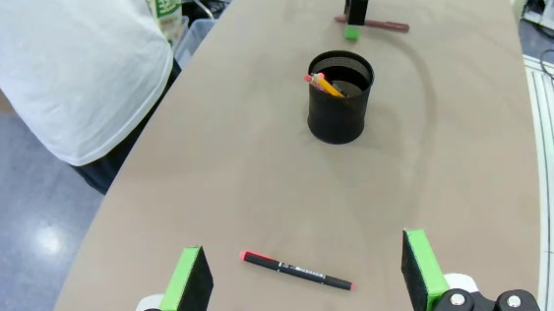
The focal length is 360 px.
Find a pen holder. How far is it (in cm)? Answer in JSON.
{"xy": [338, 101], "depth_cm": 42.3}
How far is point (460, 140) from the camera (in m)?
0.495
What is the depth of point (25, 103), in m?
0.460
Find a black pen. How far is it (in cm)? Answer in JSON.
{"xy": [298, 270], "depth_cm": 39.3}
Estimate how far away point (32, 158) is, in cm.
164.1
